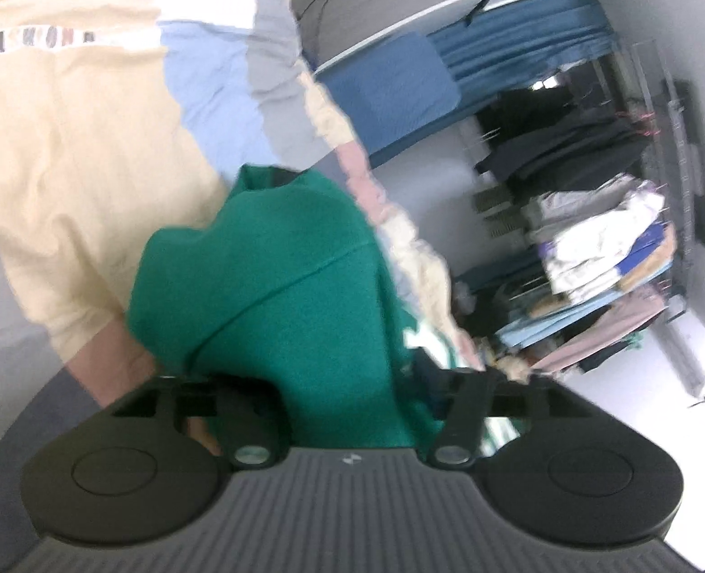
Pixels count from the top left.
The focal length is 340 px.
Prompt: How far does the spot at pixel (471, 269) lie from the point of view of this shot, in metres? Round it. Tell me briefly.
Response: The camera sees the spot at pixel (471, 269) at a depth of 2.70 m.

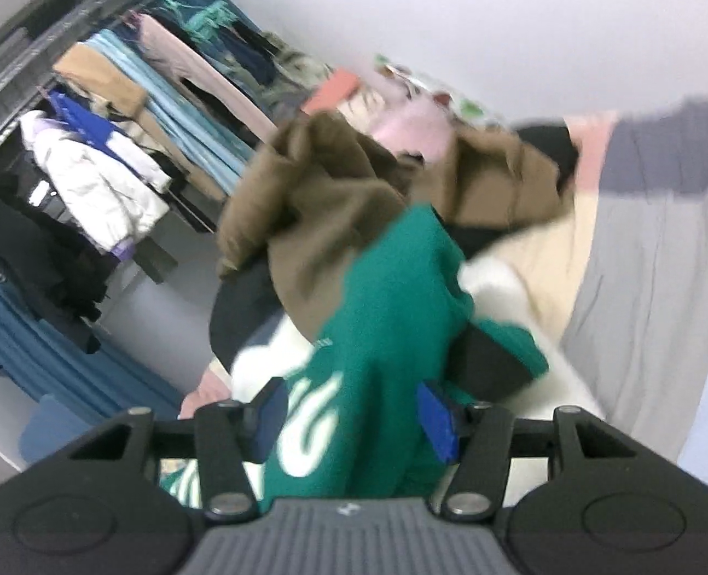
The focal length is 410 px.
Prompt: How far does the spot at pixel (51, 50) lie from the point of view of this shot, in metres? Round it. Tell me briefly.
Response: The camera sees the spot at pixel (51, 50) at a depth of 1.31 m.

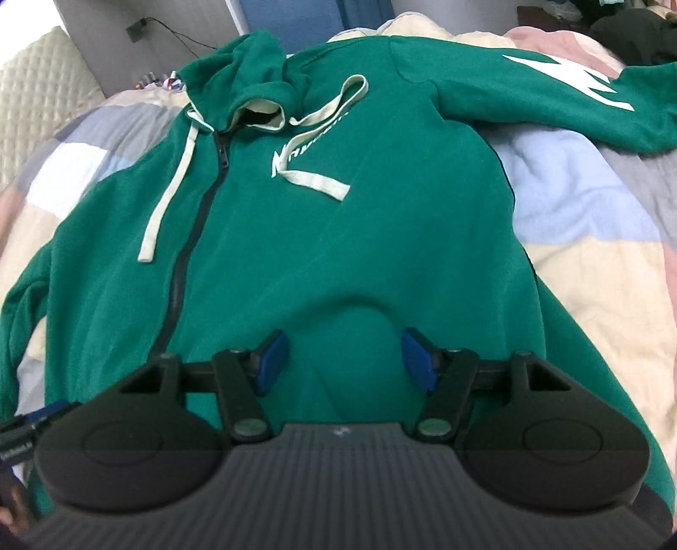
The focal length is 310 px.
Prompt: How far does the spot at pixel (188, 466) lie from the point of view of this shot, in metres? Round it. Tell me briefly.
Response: The camera sees the spot at pixel (188, 466) at a depth of 0.04 m.

